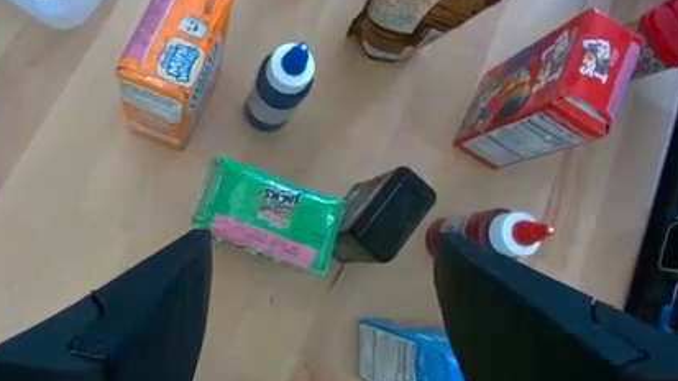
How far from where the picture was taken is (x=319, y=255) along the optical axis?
0.271 m

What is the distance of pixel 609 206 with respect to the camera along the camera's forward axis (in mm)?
479

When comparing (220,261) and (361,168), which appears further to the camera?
(361,168)

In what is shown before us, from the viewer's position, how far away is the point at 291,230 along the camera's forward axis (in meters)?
0.265

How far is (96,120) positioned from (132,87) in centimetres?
11.7

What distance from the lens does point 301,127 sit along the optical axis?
1.333 feet

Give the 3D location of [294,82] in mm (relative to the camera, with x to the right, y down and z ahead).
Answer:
(-27, -63, 308)

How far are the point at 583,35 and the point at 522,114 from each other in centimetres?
5.8

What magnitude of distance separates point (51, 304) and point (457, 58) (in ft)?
1.196

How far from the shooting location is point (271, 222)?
26.2 centimetres

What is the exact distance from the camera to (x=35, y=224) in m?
0.339

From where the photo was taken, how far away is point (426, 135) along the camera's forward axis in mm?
437

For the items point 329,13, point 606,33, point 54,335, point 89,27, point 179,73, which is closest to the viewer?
point 54,335

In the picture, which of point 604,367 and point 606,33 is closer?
point 604,367

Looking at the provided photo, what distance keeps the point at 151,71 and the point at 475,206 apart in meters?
0.282

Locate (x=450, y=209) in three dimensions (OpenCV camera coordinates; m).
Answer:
(0.086, 0.014, 0.434)

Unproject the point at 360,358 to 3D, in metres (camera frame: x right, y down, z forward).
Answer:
(0.013, 0.118, 0.384)

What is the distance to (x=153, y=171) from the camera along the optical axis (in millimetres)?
368

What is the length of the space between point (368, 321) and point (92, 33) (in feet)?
0.955

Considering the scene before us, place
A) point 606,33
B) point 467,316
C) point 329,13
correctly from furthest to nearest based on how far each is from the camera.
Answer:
point 329,13 > point 606,33 > point 467,316

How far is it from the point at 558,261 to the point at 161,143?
32.8 centimetres

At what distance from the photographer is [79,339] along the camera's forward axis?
0.196 ft

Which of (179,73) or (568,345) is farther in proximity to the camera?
(179,73)
